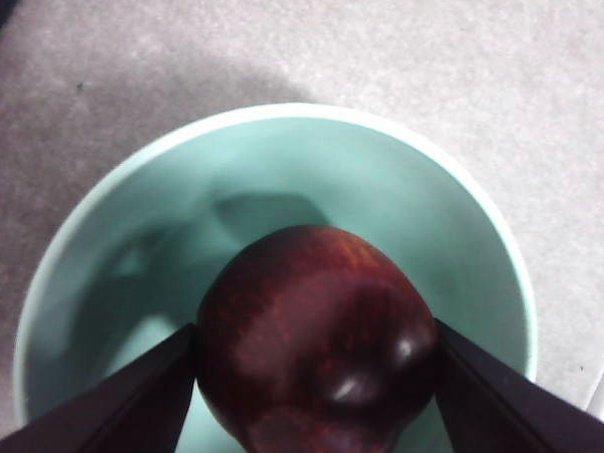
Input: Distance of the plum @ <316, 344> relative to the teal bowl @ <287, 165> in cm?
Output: roughly 6 cm
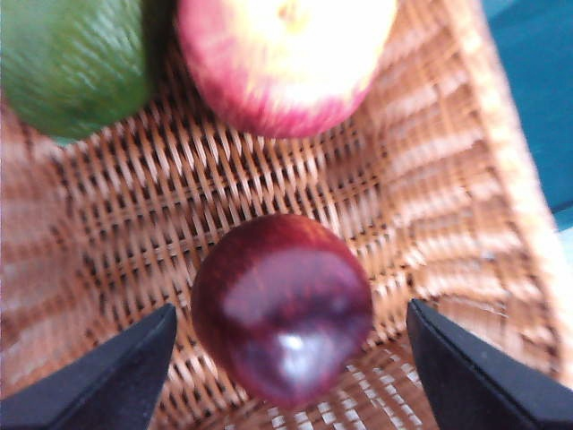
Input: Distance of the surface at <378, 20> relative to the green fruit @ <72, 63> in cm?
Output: roughly 10 cm
